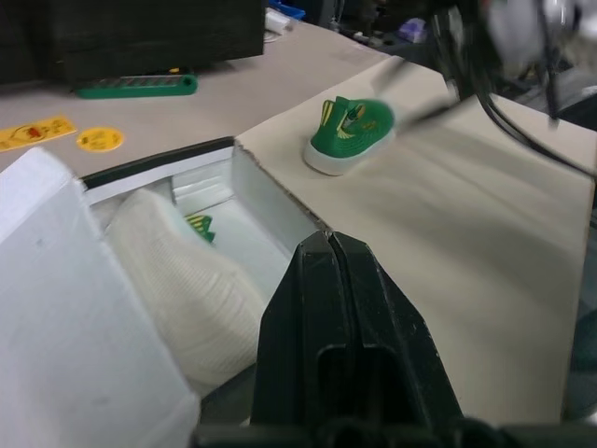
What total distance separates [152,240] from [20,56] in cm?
29.0

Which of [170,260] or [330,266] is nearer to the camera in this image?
[330,266]

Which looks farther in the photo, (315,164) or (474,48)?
(315,164)

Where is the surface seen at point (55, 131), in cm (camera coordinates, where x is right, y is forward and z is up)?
(-24.2, 36.5, 9.7)

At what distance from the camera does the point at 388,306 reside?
0.066 m

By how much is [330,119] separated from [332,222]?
0.108 metres

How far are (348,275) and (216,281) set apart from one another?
0.512 feet

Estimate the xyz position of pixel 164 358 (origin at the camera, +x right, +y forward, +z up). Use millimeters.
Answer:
(-56, 155, -56)

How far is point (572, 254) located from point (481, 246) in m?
0.098

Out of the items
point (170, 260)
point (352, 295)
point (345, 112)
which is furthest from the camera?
point (345, 112)

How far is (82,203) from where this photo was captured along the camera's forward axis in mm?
210

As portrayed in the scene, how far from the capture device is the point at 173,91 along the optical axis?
45.0 cm

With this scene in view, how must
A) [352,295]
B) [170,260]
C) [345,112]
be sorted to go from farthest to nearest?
[345,112], [170,260], [352,295]

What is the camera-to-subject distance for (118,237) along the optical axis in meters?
0.230

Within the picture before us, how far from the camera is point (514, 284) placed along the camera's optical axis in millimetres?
314

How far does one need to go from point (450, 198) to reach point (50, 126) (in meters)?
0.420

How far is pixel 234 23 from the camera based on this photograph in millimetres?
467

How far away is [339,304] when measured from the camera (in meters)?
0.065

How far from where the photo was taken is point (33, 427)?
184 mm

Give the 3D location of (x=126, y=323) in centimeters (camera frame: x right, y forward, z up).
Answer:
(-7.9, 17.0, -4.5)

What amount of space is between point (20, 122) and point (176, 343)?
31.8cm

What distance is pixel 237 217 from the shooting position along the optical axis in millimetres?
318

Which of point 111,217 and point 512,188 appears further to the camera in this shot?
point 512,188
